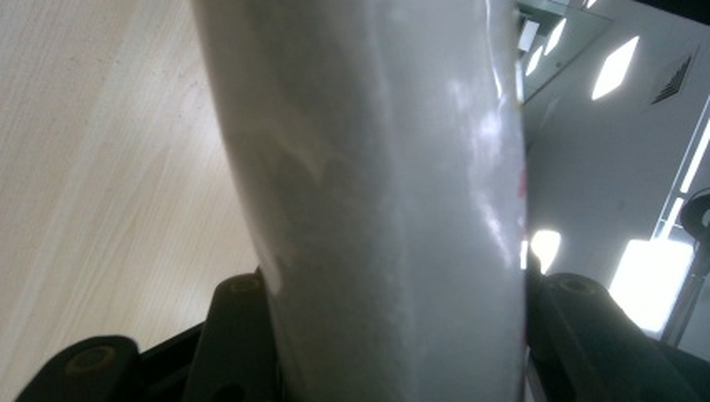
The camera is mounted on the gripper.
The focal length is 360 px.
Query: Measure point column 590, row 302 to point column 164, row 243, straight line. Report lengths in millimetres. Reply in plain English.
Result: Around 302 millimeters, point to point.
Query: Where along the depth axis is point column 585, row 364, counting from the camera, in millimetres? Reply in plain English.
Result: Looks like 56 millimeters.
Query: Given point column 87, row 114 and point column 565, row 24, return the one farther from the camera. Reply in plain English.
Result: Probably point column 565, row 24.
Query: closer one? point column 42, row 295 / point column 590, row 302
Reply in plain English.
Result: Point column 590, row 302.
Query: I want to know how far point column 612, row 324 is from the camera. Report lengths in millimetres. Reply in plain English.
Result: Around 64 millimeters.
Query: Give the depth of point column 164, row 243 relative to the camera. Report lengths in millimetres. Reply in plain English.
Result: I'd estimate 296 millimeters.
